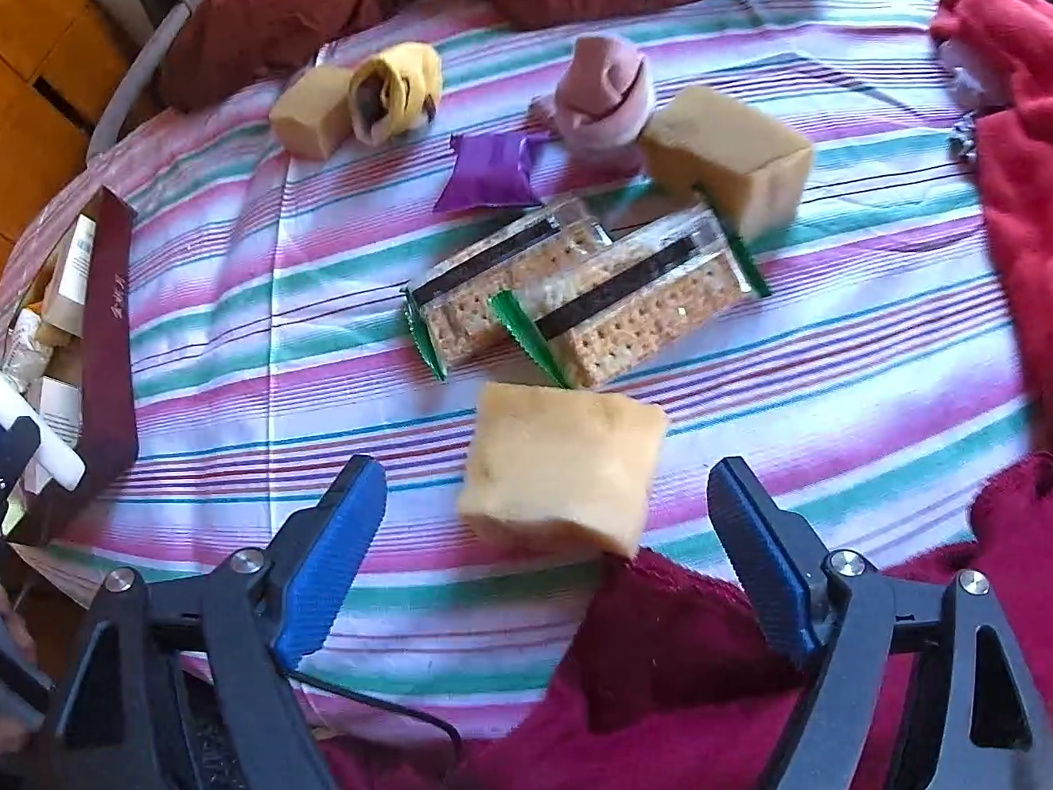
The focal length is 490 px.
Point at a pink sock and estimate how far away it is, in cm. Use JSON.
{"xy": [604, 97], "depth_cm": 19.3}
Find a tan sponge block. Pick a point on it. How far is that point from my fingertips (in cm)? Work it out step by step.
Where the fingertips would meet: at (549, 462), depth ≈ 12.9 cm
Tan sponge block: at (564, 471), depth ≈ 16.2 cm
Ahead = object depth − fingertip depth = 16.2 − 12.9 = 3.3 cm
Right of the fingertips ≈ 0.5 cm
Down from the fingertips ≈ 1.2 cm
Distance = √(ahead² + right² + down²) = √(3.3² + 0.5² + 1.2²) = 3.5 cm
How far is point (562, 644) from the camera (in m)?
0.174
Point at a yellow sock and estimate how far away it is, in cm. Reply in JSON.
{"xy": [396, 89], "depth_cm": 24.2}
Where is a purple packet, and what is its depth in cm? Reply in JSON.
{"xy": [487, 177], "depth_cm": 23.6}
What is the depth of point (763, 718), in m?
0.124
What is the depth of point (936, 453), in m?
0.170
